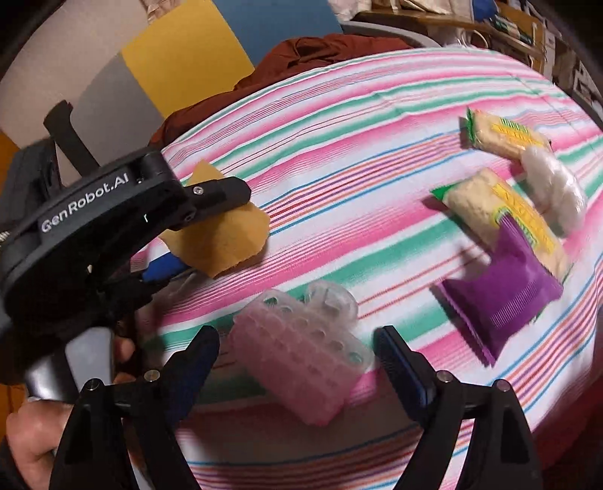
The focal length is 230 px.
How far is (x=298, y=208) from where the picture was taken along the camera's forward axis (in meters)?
0.169

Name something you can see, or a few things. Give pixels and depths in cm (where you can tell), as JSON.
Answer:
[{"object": "purple packet", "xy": [501, 294]}, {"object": "pink curler pack", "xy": [301, 357], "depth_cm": 10.3}]

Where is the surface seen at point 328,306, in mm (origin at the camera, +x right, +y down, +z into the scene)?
(17, 23, 118)

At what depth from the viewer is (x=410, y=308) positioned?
0.378 ft

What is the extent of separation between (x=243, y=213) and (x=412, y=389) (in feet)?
0.418

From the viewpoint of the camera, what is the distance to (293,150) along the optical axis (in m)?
0.200

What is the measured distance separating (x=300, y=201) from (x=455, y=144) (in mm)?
150

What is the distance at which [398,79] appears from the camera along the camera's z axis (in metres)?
0.210

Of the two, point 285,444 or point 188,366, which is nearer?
point 188,366

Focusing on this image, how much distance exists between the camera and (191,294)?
16.7 cm

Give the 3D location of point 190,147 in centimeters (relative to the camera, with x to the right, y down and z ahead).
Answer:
(-15.2, -16.5, 27.7)

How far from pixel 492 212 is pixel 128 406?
0.195m

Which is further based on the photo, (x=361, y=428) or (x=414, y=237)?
(x=414, y=237)

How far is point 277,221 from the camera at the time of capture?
0.559ft

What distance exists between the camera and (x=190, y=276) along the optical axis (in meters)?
0.175

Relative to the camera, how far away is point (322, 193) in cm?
16.9

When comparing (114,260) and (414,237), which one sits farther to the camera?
(414,237)

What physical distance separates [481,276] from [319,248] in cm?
9.9
